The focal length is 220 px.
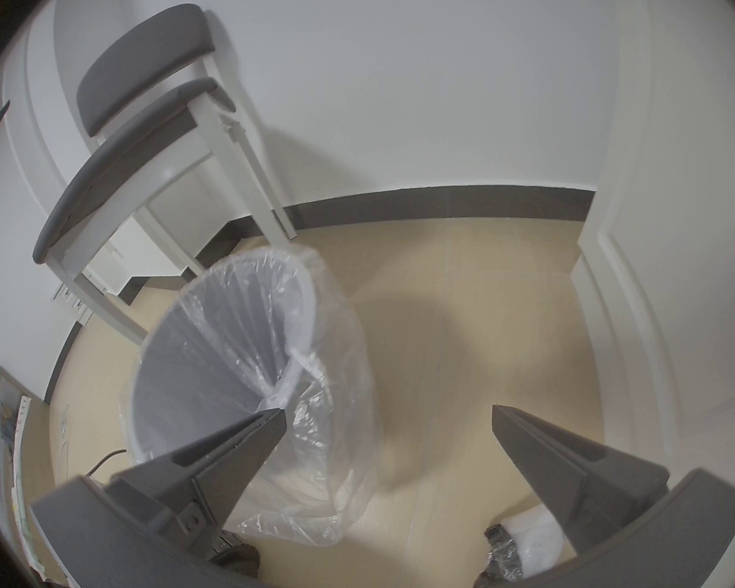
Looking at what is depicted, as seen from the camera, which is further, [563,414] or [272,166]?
[272,166]

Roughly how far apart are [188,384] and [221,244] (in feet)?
2.375

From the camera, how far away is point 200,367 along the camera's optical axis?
22.0 centimetres

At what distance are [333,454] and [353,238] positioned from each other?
0.548 meters

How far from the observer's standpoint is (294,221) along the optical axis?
28.03 inches

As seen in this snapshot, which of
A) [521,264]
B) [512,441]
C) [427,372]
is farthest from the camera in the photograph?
[521,264]

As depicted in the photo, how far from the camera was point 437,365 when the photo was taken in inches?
12.89

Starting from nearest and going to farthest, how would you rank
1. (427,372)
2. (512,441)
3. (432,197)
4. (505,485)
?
(512,441), (505,485), (427,372), (432,197)

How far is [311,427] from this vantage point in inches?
4.68

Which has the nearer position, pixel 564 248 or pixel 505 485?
pixel 505 485

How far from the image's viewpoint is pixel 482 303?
0.370m

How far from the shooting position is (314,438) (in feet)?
0.389

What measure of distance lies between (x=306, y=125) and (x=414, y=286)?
460 millimetres

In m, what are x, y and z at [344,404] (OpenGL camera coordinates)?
(-0.016, -0.073, -0.139)

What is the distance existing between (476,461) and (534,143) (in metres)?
0.578

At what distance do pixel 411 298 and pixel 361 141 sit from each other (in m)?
0.377

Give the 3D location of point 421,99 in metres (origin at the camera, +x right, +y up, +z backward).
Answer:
(0.099, 0.388, -0.352)

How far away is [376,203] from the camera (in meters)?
0.577

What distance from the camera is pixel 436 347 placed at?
34.8 centimetres

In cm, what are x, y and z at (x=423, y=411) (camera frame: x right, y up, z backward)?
(7.9, -16.8, -29.1)

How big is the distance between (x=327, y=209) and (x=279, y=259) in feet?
1.637

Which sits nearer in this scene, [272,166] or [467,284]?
[467,284]

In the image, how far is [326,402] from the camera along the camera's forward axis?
0.408ft
